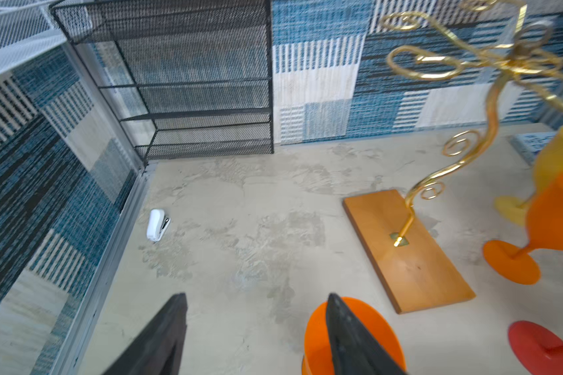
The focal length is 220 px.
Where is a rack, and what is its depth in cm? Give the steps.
Location: (181, 48)
Edges: (91, 74), (271, 69)
Span in pixels = √((271 - 91)² + (74 - 69)²) = 180 px
Physical span ≈ 39.7 cm
Depth = focal length · physical span / span in pixels = 220 · 39.7 / 180 = 48.5 cm
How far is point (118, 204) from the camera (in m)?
0.602
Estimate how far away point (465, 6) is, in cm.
48.1
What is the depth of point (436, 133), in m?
0.612
